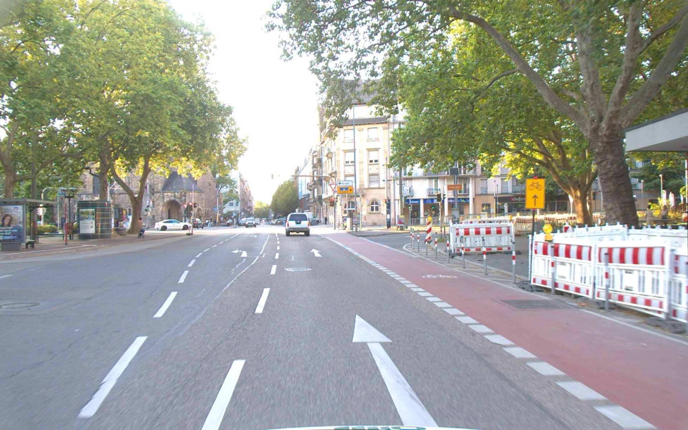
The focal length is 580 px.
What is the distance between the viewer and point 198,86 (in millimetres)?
47552

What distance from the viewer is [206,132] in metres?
46.2

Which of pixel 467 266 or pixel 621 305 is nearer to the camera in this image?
pixel 621 305

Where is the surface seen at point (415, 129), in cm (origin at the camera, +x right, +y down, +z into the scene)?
(493, -584, 4311)

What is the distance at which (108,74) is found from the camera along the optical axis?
34.3 meters

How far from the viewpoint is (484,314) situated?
890 centimetres

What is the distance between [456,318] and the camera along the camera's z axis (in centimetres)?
870

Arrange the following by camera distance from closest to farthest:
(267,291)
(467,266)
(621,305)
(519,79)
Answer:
1. (621,305)
2. (267,291)
3. (467,266)
4. (519,79)

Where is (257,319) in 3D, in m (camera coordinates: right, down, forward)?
(-1.36, 1.51, 8.51)

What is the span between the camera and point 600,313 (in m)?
9.05

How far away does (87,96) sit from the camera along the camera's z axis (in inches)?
1272

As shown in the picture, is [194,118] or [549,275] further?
[194,118]

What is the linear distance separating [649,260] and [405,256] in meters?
13.5

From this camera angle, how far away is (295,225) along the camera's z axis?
45542 mm

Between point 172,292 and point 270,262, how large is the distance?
749 cm

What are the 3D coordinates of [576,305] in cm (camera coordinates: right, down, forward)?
(381, 150, 972)

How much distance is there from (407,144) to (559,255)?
33175 millimetres

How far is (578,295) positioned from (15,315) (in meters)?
9.84

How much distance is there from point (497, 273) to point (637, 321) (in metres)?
6.98

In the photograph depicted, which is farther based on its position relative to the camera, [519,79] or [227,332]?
[519,79]

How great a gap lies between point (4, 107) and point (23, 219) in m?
5.26

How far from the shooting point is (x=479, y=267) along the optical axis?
17525mm

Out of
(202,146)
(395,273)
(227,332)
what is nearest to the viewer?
(227,332)
